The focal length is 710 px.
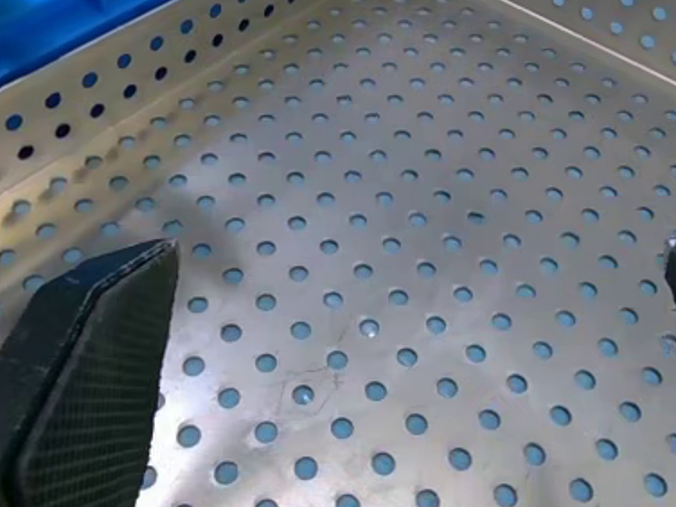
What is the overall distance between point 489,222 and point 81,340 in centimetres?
19.7

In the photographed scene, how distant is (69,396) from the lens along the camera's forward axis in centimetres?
6.8

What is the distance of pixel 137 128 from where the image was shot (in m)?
0.269

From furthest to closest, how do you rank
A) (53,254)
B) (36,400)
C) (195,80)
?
(195,80), (53,254), (36,400)

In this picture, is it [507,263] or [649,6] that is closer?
[507,263]

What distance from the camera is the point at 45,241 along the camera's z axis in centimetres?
23.6

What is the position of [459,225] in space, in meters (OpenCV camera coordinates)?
(0.043, -0.010, 0.250)

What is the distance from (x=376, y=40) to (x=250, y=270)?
0.135 meters

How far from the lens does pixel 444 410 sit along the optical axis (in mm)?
208

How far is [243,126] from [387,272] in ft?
0.281

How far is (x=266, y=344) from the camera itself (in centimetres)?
21.8

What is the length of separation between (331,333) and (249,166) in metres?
0.076

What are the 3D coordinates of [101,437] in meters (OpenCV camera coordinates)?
(-0.025, 0.019, 0.075)

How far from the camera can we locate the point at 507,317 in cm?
22.9

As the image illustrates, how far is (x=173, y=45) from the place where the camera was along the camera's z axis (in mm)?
268

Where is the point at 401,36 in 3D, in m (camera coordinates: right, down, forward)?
(0.029, -0.098, 0.313)

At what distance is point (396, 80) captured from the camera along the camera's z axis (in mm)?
295

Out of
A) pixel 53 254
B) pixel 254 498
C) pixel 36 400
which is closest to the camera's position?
pixel 36 400

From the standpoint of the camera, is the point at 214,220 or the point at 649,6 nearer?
the point at 214,220

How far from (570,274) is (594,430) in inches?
2.15

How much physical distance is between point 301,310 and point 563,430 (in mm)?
85

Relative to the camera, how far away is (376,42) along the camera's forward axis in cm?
30.9
